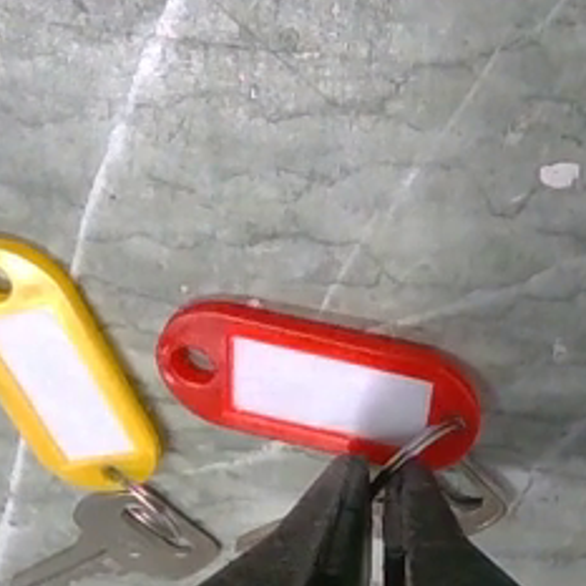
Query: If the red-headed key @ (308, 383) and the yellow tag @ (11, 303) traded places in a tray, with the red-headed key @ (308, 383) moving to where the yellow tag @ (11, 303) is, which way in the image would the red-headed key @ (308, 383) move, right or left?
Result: Left.
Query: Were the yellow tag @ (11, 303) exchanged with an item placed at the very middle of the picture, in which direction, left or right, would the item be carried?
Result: Left.
